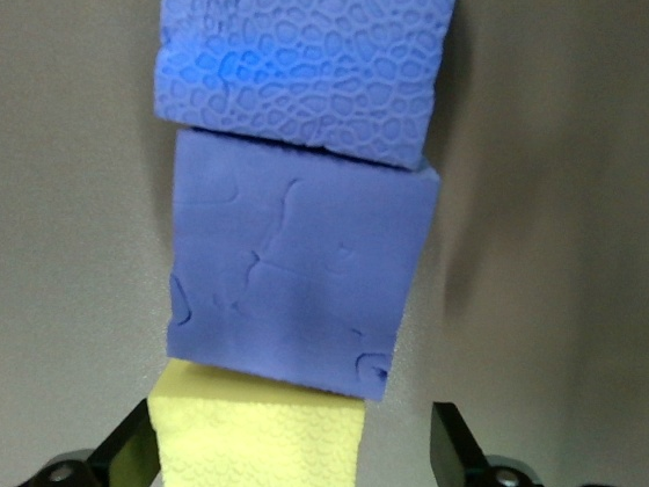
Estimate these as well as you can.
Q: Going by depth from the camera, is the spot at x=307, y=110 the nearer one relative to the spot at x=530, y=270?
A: Yes
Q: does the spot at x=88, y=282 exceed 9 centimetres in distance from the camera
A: Yes
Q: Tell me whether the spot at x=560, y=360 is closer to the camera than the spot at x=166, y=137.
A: No
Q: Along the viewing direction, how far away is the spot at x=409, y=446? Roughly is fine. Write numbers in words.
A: Twenty centimetres
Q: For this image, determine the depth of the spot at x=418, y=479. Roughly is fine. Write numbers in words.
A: Twenty-one centimetres
